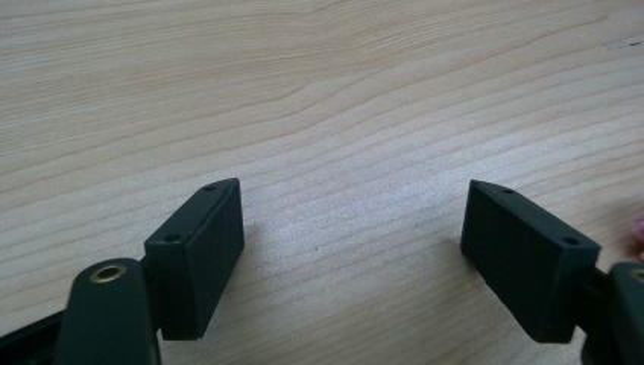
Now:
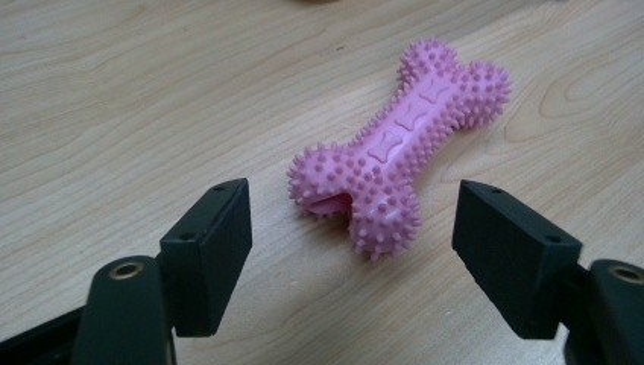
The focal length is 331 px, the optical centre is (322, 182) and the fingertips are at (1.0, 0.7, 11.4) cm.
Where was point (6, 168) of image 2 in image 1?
[215, 111]
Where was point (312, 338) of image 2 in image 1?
out of view
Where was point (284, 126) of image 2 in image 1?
[576, 135]
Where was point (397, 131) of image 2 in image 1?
out of view
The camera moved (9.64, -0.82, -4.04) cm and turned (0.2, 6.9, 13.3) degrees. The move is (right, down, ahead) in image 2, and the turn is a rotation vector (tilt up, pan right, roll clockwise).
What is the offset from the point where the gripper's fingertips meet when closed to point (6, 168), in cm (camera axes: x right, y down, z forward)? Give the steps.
In image 1: (215, 111)
Lens distortion: small
Without the rotation = (215, 111) rotated by (-0.2, -6.9, -13.3) degrees = (155, 141)
Parallax in x = 155 - 6 = 149 px
Pixels from centre = 155 - 322 = -167 px
Depth = (focal length * move right - pixels from centre * move ahead) / parallax = (331 * 9.64 - (-167) * (-4.04)) / 149 = (3190.84 - 674.68) / 149 = 2516.16 / 149 = 16.9 cm
Right of the camera: about -16.3 cm
Down from the camera: about -0.8 cm
From the fingertips = (right, down, depth) - fingertips = (-16.3, -0.8, 16.9) - (1.0, 0.7, 11.4) = (-17.3, -1.5, 5.5) cm
Would the fingertips close on that exact spot? no
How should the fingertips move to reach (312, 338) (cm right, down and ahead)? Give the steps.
In image 1: out of view, so can't triangulate
Estimated depth: about 12.7 cm
Right of the camera = (x - centre x) * depth / focal length = (312 - 322) * 12.7 / 331 = -0.4 cm
Down from the camera = (y - centre y) * depth / focal length = (338 - 182) * 12.7 / 331 = 6.0 cm
From the fingertips = (right, down, depth) - fingertips = (-0.4, 6.0, 12.7) - (1.0, 0.7, 11.4) = (-1.4, 5.3, 1.3) cm
Would the fingertips close on that exact spot? no
